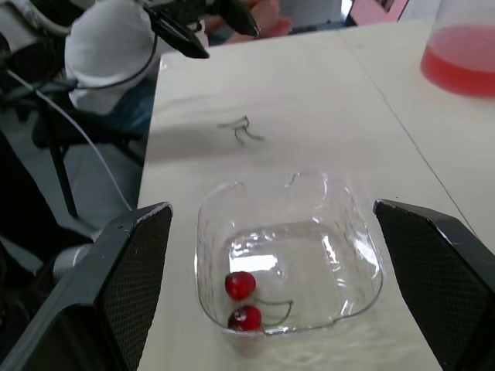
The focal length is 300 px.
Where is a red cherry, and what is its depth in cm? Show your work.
Position in the image: (240, 282)
Edges: (225, 285), (255, 285)
Apparent size = 255 − 225 = 30 px
True size ≈ 3.0 cm
Depth = focal length × true size / apparent size = 300 × 3.0 / 30 = 30.0 cm
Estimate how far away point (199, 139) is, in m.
0.475
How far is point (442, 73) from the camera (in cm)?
48.8
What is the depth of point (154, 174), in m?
0.438
